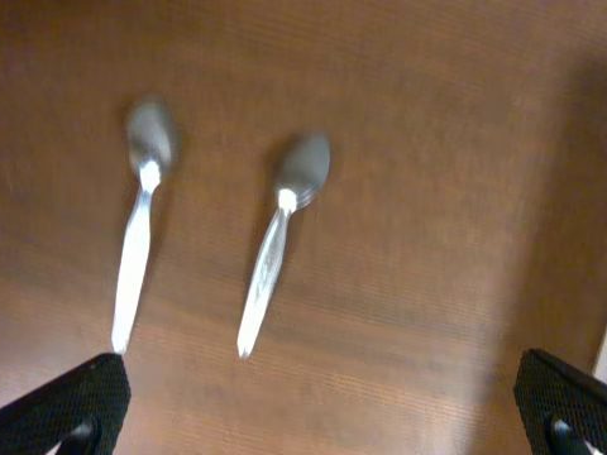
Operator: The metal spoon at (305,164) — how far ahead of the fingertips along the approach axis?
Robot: 149 millimeters in the pointing direction.
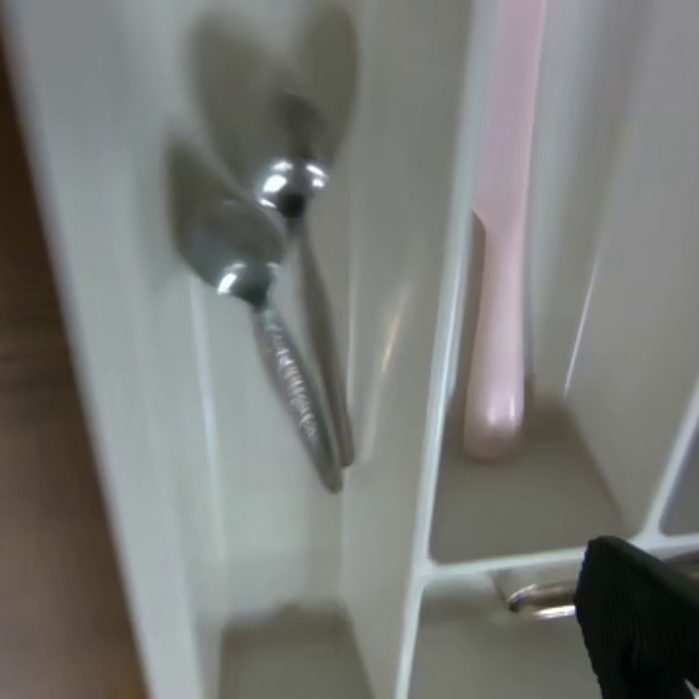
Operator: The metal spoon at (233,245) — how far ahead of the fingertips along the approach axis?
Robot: 107 millimeters in the pointing direction.
